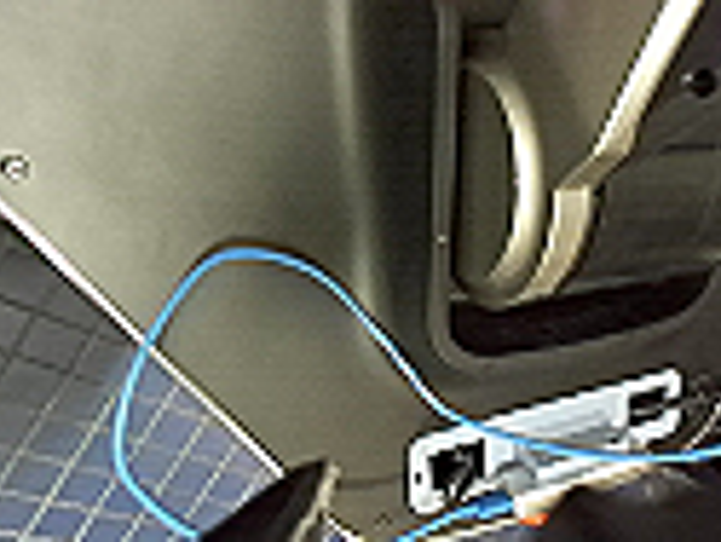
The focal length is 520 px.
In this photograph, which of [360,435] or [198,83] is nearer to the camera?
[198,83]

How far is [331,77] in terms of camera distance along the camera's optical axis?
0.249 metres

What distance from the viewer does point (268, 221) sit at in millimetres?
255

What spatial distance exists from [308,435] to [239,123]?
0.548 feet

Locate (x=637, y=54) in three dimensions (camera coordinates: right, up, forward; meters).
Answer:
(0.085, 0.066, 0.153)

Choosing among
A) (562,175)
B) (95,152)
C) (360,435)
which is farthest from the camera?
(360,435)

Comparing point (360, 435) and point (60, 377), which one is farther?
point (60, 377)

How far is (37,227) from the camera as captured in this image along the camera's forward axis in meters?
0.227

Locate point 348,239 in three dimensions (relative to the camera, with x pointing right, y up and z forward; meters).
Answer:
(-0.005, 0.016, 0.267)

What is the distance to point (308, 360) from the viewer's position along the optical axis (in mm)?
278

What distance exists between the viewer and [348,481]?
302 millimetres

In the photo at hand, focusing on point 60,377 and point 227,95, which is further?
point 60,377

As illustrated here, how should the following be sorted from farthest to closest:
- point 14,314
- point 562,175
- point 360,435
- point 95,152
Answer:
point 14,314 > point 360,435 > point 95,152 > point 562,175

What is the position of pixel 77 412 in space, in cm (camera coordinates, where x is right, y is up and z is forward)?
(-30.8, -15.5, 58.7)

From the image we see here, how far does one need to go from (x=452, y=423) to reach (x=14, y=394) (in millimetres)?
483

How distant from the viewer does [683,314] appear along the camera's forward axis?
0.319 metres

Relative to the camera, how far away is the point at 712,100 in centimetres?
15.2

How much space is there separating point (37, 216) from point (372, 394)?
0.182 meters

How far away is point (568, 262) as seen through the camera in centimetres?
21.2

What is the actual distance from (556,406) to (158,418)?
1.533ft

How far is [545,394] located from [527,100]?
208 millimetres

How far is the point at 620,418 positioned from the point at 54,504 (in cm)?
61.9

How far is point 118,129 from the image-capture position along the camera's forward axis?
229 millimetres
